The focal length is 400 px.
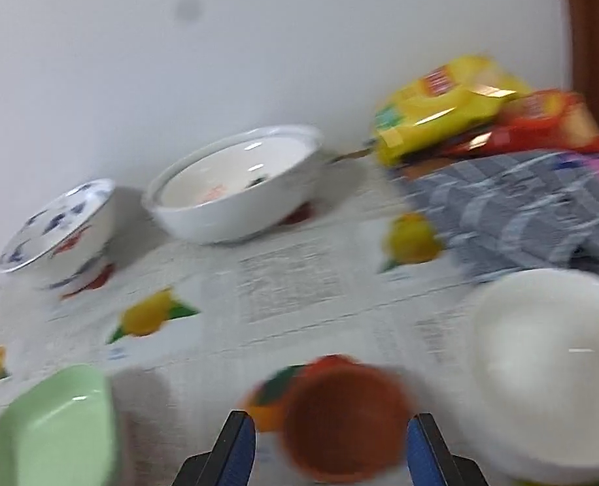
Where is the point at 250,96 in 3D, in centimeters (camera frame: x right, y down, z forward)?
(-6.4, -18.9, 49.1)

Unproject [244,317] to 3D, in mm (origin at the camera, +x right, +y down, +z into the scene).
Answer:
(-44, 58, 314)

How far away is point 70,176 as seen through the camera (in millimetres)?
498

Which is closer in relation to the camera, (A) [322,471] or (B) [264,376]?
(A) [322,471]

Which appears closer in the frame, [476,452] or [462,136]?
[476,452]

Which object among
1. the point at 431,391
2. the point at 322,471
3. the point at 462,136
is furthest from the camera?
the point at 462,136

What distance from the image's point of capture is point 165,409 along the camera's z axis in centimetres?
25.6

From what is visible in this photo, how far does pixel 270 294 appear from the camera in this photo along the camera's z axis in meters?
0.33

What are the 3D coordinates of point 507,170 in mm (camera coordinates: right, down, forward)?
(184, -72, 326)

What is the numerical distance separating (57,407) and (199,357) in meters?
0.13

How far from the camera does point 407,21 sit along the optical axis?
459 mm

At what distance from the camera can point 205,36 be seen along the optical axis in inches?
17.46

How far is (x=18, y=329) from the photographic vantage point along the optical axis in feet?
1.33

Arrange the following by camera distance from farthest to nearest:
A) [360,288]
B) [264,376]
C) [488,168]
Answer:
[488,168], [360,288], [264,376]

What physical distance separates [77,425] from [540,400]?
0.31 meters

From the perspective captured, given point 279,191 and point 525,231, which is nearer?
point 525,231

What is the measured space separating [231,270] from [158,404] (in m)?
0.14

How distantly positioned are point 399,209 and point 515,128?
168 mm

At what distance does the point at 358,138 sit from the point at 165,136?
25.6 centimetres

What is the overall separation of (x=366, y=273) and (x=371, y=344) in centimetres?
7.5

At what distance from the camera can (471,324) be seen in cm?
18.5

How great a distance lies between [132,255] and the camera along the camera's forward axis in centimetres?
45.7

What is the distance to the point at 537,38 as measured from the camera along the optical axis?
0.47 meters
